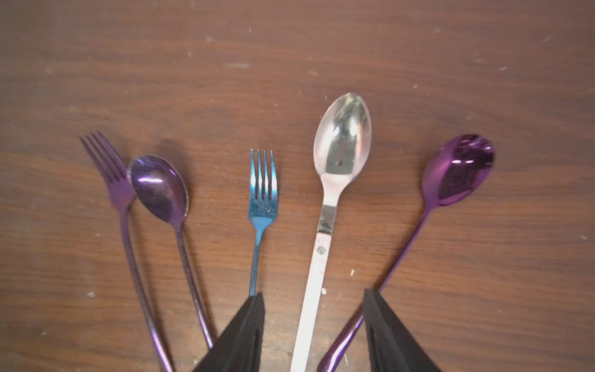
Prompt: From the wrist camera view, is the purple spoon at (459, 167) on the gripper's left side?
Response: no

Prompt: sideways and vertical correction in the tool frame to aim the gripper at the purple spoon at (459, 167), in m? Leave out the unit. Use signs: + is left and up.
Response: (-0.110, 0.034)

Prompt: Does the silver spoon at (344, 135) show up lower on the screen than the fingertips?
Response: no

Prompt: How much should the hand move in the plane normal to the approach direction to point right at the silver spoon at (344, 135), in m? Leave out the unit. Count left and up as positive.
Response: (-0.030, 0.052)

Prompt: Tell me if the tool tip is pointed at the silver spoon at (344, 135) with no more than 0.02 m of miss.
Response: no

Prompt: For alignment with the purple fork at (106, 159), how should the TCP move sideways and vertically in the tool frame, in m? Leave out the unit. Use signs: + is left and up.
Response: (0.176, 0.025)

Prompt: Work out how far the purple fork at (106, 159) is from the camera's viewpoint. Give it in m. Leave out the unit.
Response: 0.186

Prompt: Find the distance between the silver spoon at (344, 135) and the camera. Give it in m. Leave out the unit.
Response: 0.148

